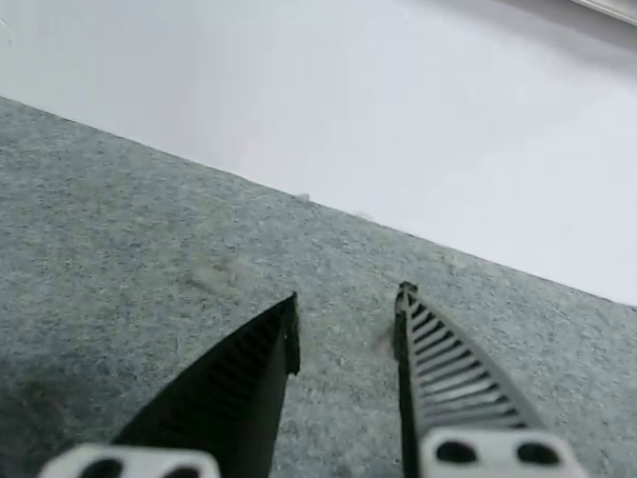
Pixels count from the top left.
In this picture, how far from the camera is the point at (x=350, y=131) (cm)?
Looks like 43.0 centimetres.

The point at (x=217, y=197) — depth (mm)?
Roughly 419 millimetres.

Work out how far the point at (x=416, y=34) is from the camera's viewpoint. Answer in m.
About 0.384 metres from the camera.

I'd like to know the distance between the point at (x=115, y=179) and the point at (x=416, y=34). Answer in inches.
About 10.7 inches, straight-line.

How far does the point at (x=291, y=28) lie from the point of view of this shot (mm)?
It's 393 millimetres away.

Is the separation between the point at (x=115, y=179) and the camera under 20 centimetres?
no

